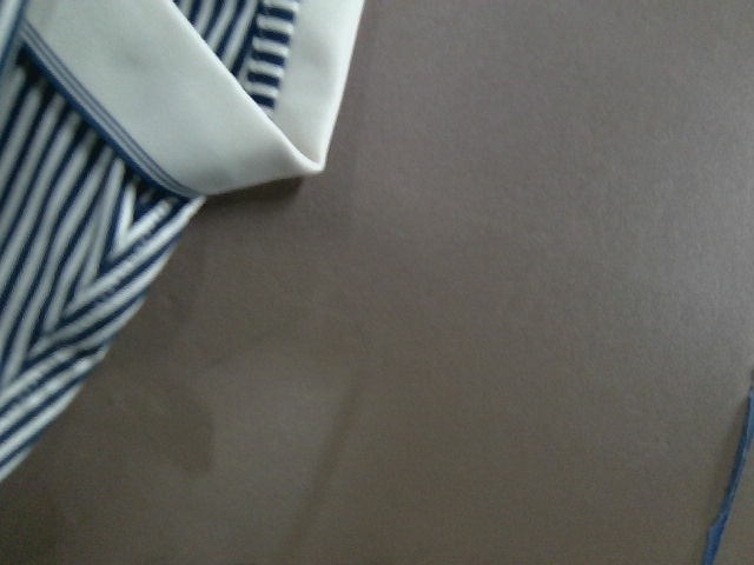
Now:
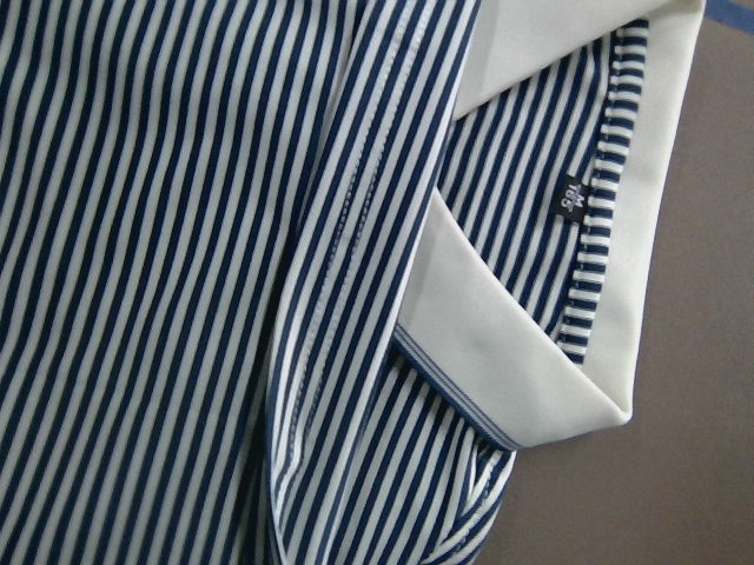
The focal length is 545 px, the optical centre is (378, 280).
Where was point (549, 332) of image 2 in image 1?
[237, 68]
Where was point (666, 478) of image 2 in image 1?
[378, 255]
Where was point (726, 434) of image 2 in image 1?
[448, 215]
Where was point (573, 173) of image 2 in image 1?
out of view
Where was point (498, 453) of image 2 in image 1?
[168, 203]
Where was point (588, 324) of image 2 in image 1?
[279, 61]
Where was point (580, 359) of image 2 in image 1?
[268, 103]
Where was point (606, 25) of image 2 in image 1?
out of view
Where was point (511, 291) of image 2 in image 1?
[189, 15]
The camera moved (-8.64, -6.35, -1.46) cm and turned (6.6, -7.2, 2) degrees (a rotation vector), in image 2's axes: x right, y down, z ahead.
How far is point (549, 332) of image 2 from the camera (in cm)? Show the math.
In image 1: (237, 68)
Lens distortion: small
Corrected for the turn = (237, 68) rotated by (-6.6, 7.2, -2) degrees = (306, 145)
Parallax in x = 306 - 549 = -243 px
Pixels from centre = 306 - 378 = -72 px
Depth = (focal length × move right - pixels from centre × move ahead) / parallax = (545 × (-8.64) - (-72) × (-1.46)) / (-243) = (-4708.8 - 105.12) / (-243) = -4813.92 / (-243) = 19.8 cm
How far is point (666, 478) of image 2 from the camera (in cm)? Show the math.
In image 1: (378, 255)
Lens distortion: small
Corrected for the turn = (378, 255) rotated by (-6.6, 7.2, -2) degrees = (447, 317)
Parallax in x = 447 - 666 = -219 px
Pixels from centre = 447 - 378 = 69 px
Depth = (focal length × move right - pixels from centre × move ahead) / parallax = (545 × (-8.64) - 69 × (-1.46)) / (-219) = (-4708.8 - (-100.74)) / (-219) = -4608.06 / (-219) = 21.0 cm
